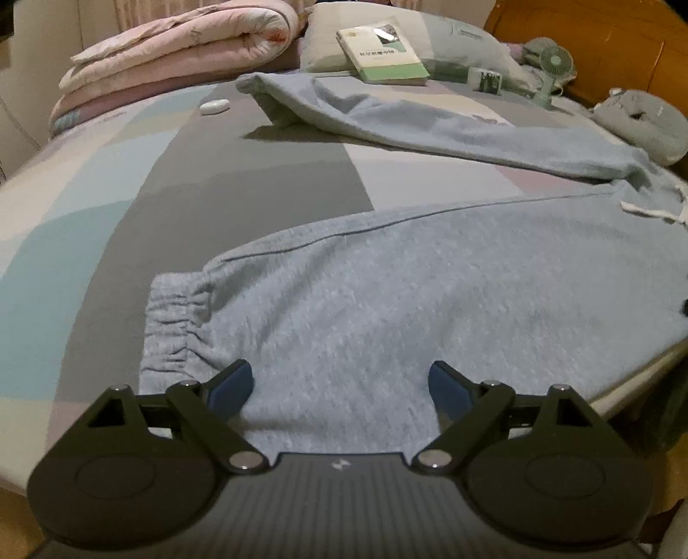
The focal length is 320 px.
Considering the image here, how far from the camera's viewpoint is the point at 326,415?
0.469 feet

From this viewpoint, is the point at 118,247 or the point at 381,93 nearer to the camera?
the point at 118,247

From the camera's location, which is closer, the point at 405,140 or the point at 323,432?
the point at 323,432

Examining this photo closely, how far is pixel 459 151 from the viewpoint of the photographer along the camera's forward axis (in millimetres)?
340

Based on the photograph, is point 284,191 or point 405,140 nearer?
point 284,191

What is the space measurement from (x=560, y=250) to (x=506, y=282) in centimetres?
8.3

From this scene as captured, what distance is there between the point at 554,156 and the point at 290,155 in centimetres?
35.8

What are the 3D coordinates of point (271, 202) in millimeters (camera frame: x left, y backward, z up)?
(59, -265, 75)

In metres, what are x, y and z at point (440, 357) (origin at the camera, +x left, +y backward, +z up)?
(-0.054, -0.162, -0.036)

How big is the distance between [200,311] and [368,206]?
158mm

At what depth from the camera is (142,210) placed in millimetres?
270

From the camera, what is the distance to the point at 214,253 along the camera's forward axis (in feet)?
0.728

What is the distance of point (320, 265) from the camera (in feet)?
0.678

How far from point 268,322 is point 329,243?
74 millimetres

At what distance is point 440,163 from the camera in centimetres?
32.4

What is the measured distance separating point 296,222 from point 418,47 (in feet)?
2.547

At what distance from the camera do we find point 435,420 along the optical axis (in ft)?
0.462

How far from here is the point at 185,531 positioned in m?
0.037

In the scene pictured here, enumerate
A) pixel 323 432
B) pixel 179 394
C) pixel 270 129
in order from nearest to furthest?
pixel 179 394 < pixel 323 432 < pixel 270 129

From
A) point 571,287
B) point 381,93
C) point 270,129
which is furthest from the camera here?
point 381,93

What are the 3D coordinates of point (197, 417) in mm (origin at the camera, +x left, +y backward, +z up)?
(38, -75, -34)

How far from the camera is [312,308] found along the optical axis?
0.603 ft

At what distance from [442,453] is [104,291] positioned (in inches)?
9.75
